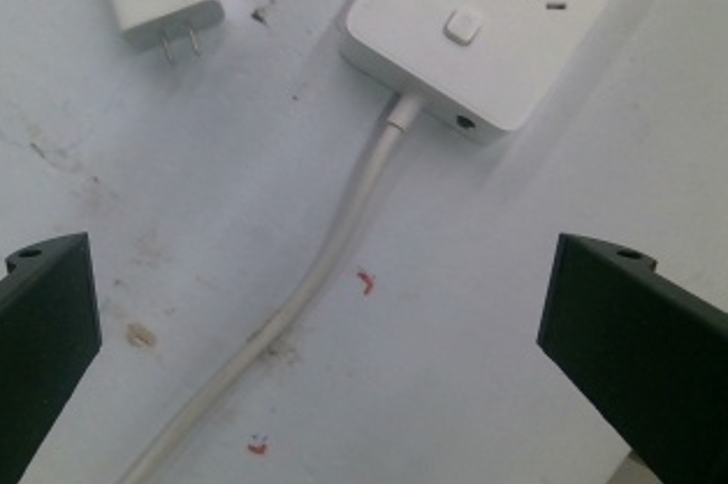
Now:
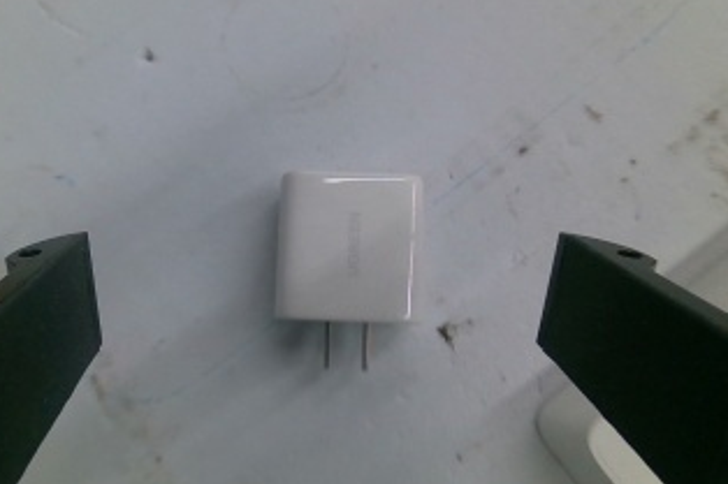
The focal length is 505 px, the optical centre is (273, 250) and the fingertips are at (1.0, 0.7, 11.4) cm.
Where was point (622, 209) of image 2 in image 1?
out of view
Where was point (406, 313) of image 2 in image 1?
out of view
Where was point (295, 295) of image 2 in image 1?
[121, 4]
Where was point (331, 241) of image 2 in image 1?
out of view
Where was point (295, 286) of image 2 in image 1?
out of view
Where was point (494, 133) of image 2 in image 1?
out of view
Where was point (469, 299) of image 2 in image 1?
out of view
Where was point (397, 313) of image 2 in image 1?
out of view
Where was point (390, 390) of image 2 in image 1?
[231, 71]
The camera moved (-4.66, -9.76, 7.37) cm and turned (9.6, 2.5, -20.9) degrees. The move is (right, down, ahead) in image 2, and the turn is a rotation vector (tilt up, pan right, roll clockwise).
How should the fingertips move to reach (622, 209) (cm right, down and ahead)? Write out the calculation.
In image 1: out of view, so can't triangulate
Depth by eye: about 18.7 cm
Right of the camera = (x - centre x) * depth / focal length = (622 - 273) * 18.7 / 505 = 12.9 cm
Down from the camera = (y - centre y) * depth / focal length = (209 - 250) * 18.7 / 505 = -1.5 cm
From the fingertips = (right, down, depth) - fingertips = (12.9, -1.5, 18.7) - (1.0, 0.7, 11.4) = (11.9, -2.2, 7.3) cm
Would closing now pinch that exact spot? no
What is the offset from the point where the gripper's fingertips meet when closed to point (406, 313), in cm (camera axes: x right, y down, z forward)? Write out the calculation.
In image 1: out of view, so can't triangulate
Depth by eye: about 15.6 cm
Right of the camera = (x - centre x) * depth / focal length = (406 - 273) * 15.6 / 505 = 4.1 cm
Down from the camera = (y - centre y) * depth / focal length = (313 - 250) * 15.6 / 505 = 1.9 cm
From the fingertips = (right, down, depth) - fingertips = (4.1, 1.9, 15.6) - (1.0, 0.7, 11.4) = (3.1, 1.2, 4.2) cm
Would closing now pinch that exact spot? no
